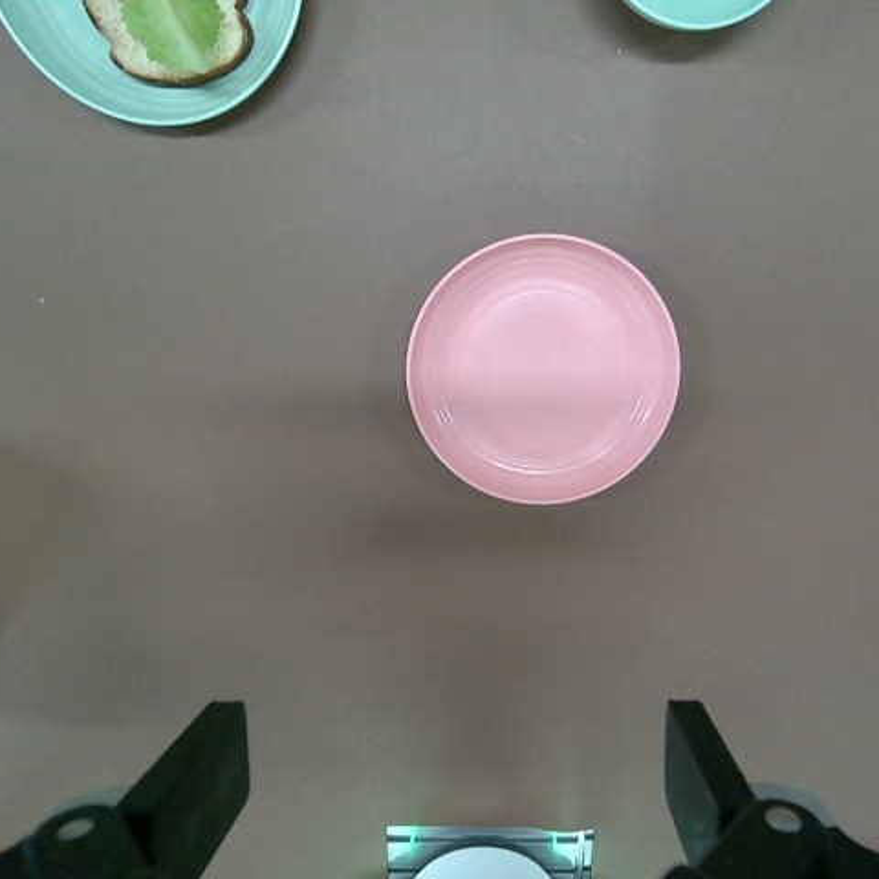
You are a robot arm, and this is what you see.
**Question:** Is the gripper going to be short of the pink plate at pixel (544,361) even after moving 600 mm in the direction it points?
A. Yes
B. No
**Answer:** B

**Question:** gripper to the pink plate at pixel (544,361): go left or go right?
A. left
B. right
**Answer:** B

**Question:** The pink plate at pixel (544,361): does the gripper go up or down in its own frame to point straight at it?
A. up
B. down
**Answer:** A

